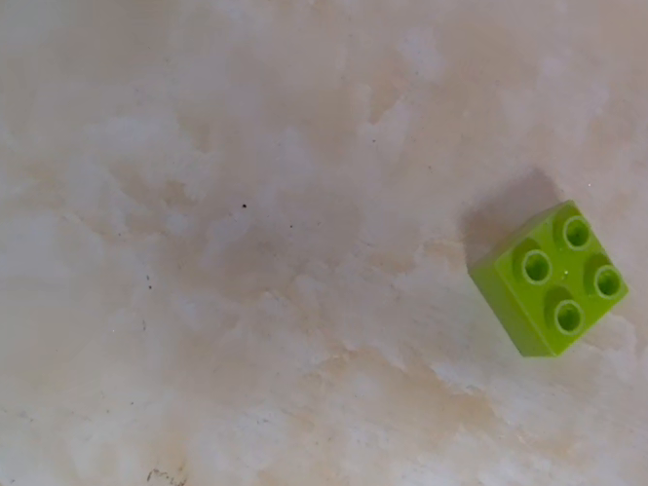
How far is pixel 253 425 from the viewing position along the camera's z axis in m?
0.18

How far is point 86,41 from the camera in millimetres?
189

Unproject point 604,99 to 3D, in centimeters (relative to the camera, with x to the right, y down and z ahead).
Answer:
(9.3, -4.3, 21.7)

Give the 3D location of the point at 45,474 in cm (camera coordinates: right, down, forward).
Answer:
(-7.2, 5.7, 16.9)

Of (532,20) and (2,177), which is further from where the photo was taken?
(532,20)

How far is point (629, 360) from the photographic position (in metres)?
0.20

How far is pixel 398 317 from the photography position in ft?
0.63

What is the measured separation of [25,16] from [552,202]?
16.1cm

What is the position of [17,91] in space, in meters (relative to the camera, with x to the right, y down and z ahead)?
(-0.081, -0.037, 0.183)

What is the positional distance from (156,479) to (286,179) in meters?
0.09

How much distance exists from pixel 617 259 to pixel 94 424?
165mm

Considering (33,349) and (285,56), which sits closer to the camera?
(33,349)

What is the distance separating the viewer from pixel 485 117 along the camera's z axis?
20.8 cm

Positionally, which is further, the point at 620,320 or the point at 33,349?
the point at 620,320

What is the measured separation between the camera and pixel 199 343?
18.1 cm

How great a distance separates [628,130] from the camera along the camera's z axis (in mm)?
217

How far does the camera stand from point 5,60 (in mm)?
184

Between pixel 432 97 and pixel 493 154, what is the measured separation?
0.083 ft

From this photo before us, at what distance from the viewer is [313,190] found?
0.19m

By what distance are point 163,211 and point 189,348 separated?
3.6cm

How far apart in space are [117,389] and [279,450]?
0.152 feet
